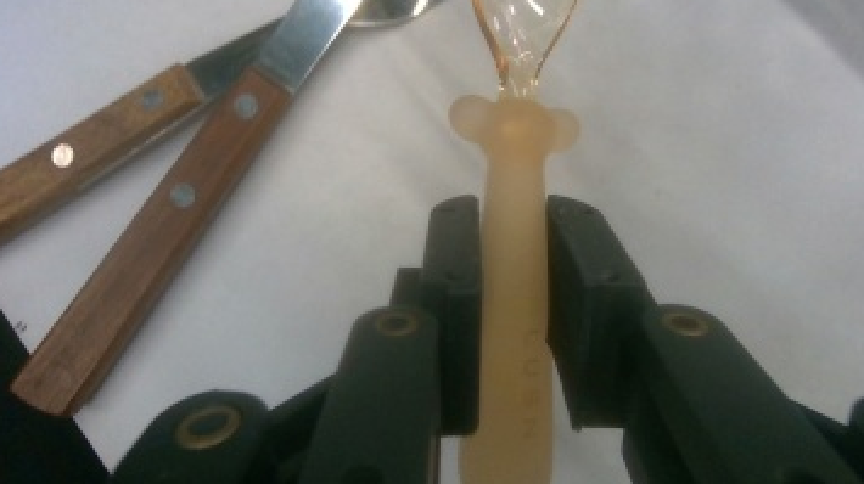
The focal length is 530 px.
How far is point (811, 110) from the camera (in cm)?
14.2
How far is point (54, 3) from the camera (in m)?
0.155
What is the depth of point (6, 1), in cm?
15.5
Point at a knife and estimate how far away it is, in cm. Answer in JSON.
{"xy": [76, 353], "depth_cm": 12.7}
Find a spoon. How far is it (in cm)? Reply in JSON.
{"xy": [512, 453], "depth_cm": 7.5}
